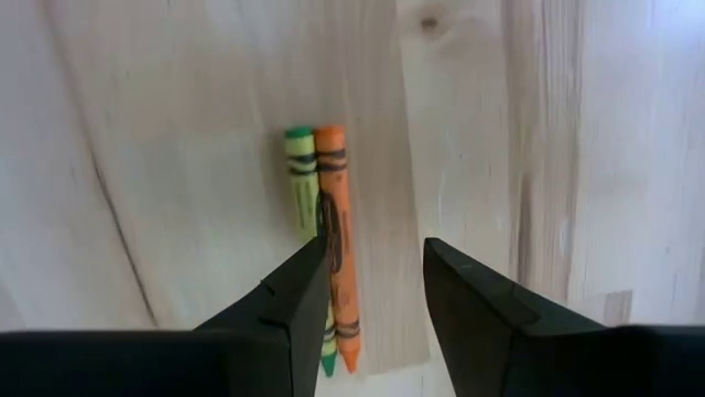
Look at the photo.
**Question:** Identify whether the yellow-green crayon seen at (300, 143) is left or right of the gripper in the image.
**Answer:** left

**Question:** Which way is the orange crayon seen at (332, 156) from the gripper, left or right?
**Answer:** left

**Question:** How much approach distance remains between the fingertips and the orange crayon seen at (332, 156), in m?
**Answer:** 0.006 meters

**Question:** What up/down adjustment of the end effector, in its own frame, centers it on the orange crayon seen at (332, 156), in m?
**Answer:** 0.030 meters up

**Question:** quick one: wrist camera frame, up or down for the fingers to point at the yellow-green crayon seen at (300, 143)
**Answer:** up

